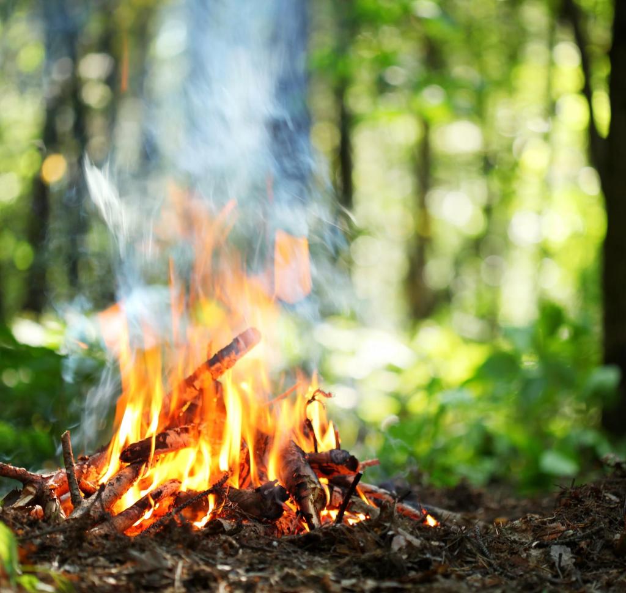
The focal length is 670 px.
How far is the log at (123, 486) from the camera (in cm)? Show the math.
Endpoints: (142, 463), (101, 507)
Real span ≈ 27.8 cm
Span in the image = √((142 − 101)² + (507 − 463)²) = 60 px
Distance from the camera = focal length × real span / span in the image = 670 × 27.8 / 60 = 310.4 cm
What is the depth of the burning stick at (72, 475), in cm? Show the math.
Endpoints: (64, 432), (79, 507)
Real span ≈ 34.4 cm
Span in the image = √((79 − 64)² + (507 − 432)²) = 76 px
Distance from the camera = focal length × real span / span in the image = 670 × 34.4 / 76 = 303.3 cm
